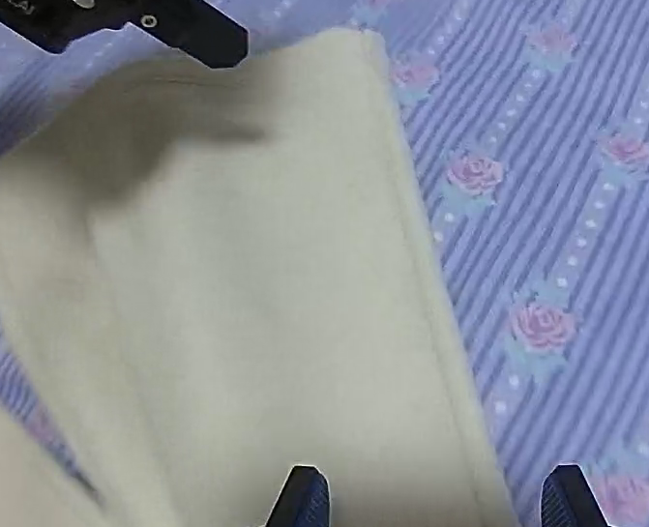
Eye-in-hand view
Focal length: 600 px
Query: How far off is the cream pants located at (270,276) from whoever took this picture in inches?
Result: About 8.0 inches
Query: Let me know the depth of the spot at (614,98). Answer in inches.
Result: About 8.4 inches
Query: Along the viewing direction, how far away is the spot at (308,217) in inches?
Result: About 8.4 inches
